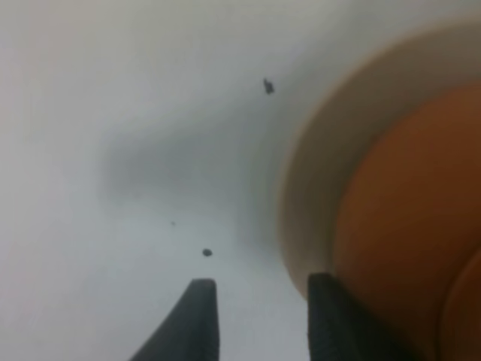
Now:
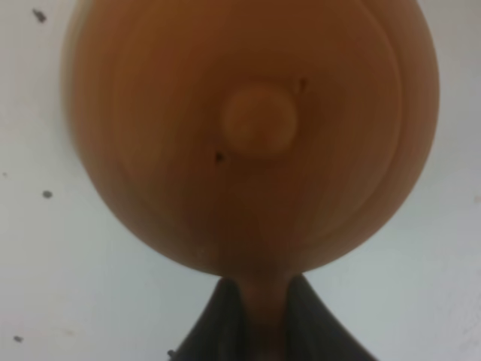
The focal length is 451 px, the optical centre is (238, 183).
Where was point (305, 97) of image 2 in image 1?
out of view
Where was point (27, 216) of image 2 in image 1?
[167, 266]
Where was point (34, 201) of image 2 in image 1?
[179, 254]
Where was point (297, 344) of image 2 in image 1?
on the gripper
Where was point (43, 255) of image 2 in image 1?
[169, 308]
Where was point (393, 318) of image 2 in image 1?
out of view
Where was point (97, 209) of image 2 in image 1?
[239, 277]
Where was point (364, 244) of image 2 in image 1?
out of view
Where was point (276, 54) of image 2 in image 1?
out of view
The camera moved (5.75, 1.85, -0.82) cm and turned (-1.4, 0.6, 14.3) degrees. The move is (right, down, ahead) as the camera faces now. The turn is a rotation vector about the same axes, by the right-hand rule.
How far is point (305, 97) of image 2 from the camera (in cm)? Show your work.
Match in image 1: out of view, so can't triangulate
Depth by eye ≈ 14.6 cm
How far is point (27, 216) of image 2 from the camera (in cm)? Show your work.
Match in image 1: (167, 266)
Lens distortion: small
Without the rotation = (167, 266) rotated by (1.4, -0.6, -14.3) degrees = (184, 270)
Disparity in x = 184 − 27 = 157 px
Pixels from centre = 184 − 238 = -54 px
Depth = (focal length × move right − pixels from centre × move ahead) / disparity = (451 × 5.75 − (-54) × (-0.82)) / 157 = (2593.25 − 44.28) / 157 = 2548.97 / 157 = 16.2 cm
